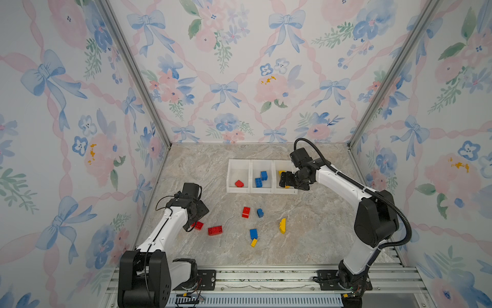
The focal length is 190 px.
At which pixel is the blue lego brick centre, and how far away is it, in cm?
(254, 233), 87.3 cm
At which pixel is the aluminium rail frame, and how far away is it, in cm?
(235, 288), 74.1 cm
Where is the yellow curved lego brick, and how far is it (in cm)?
(283, 223), 87.6 cm
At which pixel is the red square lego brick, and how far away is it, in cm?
(246, 210), 93.1 cm
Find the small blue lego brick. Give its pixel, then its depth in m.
(260, 212), 0.928 m
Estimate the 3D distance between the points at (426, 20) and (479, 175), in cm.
59.8
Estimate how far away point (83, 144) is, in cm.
60.8
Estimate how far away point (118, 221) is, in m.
0.794
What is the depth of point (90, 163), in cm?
63.8
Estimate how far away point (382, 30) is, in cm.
78.4
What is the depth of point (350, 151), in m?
1.243
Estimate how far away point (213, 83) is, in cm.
96.1
